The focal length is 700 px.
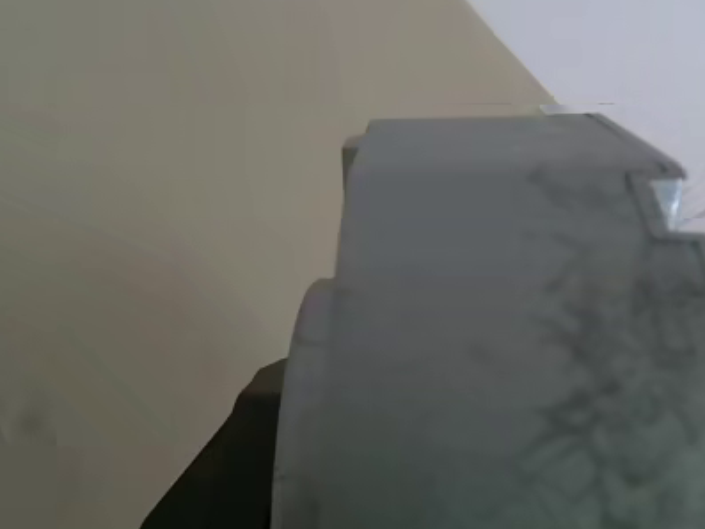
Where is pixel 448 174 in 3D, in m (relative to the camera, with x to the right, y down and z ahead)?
(0.010, -0.009, 0.071)

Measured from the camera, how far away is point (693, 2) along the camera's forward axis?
52.1 cm

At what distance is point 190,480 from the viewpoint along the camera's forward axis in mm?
67

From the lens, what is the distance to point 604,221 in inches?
2.53

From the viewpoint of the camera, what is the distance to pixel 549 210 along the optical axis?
66mm

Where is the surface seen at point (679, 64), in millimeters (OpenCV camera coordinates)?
(267, -164, 561)

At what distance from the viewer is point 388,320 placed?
61 millimetres

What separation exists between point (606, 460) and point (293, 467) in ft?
0.087

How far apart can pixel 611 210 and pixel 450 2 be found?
0.480m

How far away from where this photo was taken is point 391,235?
0.066 metres

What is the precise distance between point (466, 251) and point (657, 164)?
2.3 centimetres

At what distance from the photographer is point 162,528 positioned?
6.4 centimetres

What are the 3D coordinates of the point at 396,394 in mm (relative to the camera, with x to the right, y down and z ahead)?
(4, 11, 58)

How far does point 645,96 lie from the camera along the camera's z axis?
58.5 cm

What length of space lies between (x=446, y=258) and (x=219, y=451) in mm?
30

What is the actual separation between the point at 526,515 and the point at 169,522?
0.106 feet

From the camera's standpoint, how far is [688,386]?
5.6 centimetres

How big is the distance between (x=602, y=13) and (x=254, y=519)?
552 mm
